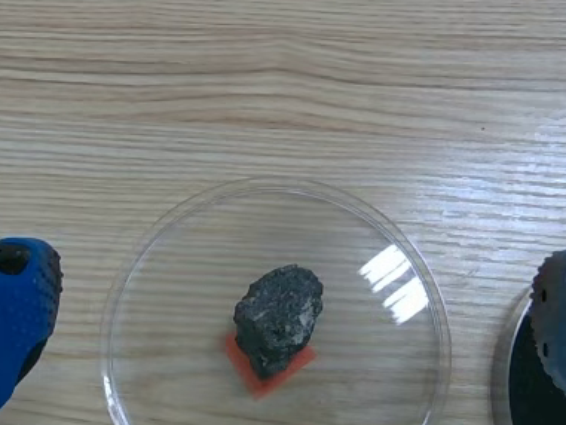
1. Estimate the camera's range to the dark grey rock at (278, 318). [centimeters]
It's roughly 15.0 centimeters from the lens.
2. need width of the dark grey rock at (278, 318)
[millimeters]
Looks like 29 millimeters.
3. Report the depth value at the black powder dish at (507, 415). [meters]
Depth: 0.154 meters.
